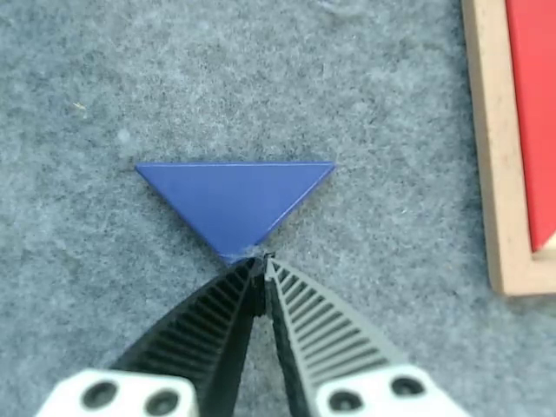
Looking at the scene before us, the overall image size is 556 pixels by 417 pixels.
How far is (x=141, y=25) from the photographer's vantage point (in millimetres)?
131

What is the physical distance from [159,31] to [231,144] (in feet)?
0.147

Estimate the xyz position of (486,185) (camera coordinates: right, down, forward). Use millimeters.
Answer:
(63, -7, 119)

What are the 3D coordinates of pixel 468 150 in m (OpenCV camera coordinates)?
(0.061, -0.018, 0.125)

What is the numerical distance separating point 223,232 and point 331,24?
0.248 feet

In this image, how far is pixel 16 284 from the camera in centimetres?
13.0

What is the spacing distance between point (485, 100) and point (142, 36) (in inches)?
4.33

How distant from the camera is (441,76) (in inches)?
4.95

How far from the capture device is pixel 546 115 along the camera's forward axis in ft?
0.379

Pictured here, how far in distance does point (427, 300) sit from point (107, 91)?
124mm

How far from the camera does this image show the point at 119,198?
12.9 cm

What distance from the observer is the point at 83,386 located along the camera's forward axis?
7.2 cm

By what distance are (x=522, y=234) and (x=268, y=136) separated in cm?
8.2

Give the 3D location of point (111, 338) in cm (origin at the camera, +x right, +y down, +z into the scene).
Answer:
(-5.4, 4.2, 12.8)

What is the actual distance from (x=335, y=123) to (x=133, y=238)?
0.076m

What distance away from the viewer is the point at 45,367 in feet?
0.422

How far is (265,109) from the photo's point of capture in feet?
0.420

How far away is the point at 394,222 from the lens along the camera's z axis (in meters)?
0.125
